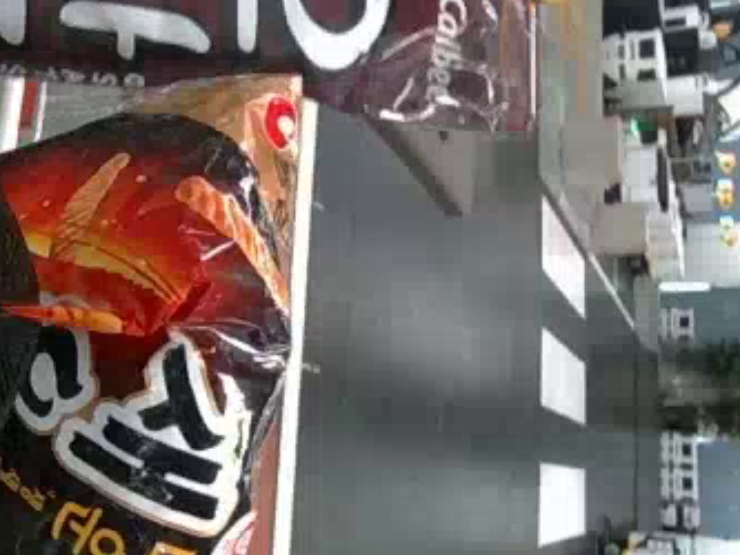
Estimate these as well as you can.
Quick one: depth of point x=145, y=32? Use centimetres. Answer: 25
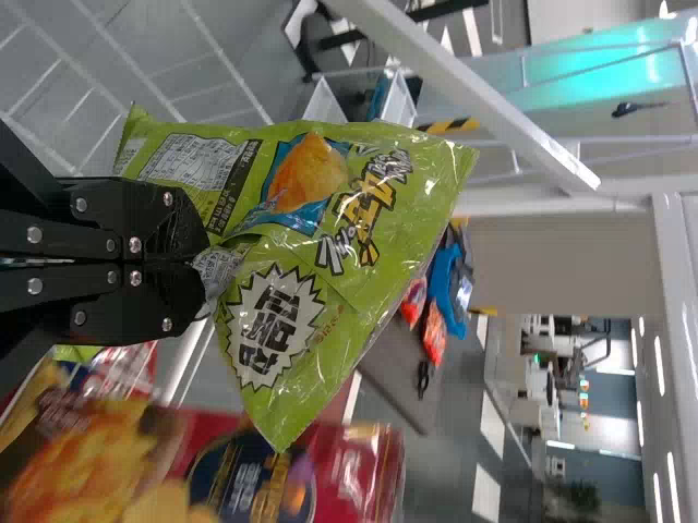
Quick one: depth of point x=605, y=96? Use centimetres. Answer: 163
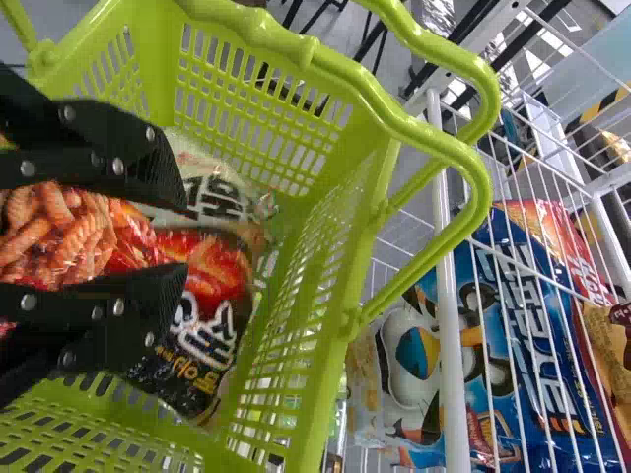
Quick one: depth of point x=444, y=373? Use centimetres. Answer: 22
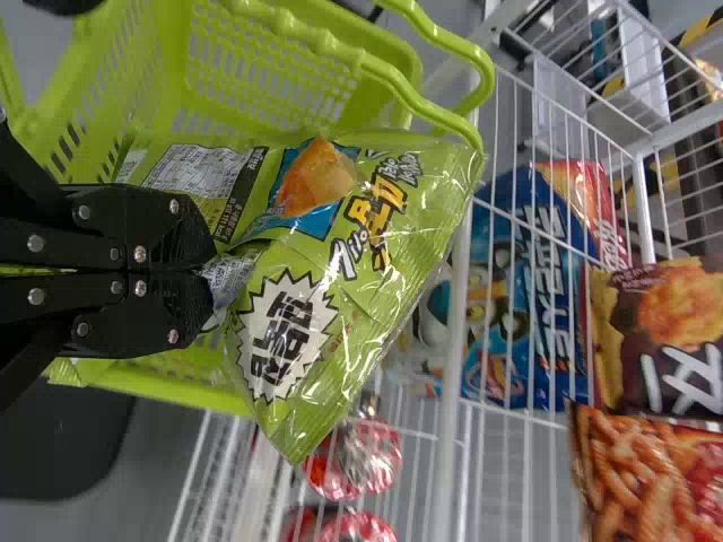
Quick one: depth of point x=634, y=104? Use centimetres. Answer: 175
